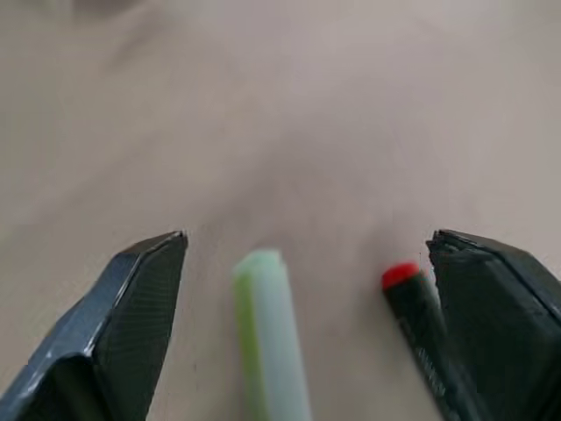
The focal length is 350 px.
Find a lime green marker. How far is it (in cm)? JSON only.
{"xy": [273, 333], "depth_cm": 12.6}
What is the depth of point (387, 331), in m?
0.133
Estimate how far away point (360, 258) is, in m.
0.148
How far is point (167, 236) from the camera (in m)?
0.092
